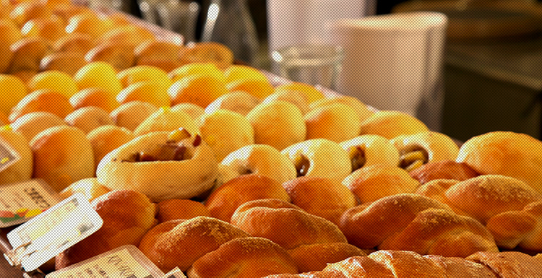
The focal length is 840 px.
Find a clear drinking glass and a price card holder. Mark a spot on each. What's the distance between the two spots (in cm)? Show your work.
Clear drinking glass: pixel (310, 63), depth ≈ 103.4 cm
Price card holder: pixel (52, 232), depth ≈ 58.0 cm
Offset across the image ≈ 25.4 cm
Depth offset = 103.4 − 58.0 = 45.4 cm
Straight-line distance = √(offset across the image² + depth offset²) = √(25.4² + 45.4²) = 52.0 cm
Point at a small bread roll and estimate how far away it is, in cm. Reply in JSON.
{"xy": [161, 165], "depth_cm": 62.3}
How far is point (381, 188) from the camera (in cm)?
63.7
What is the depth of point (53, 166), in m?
0.72
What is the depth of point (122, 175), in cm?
62.5
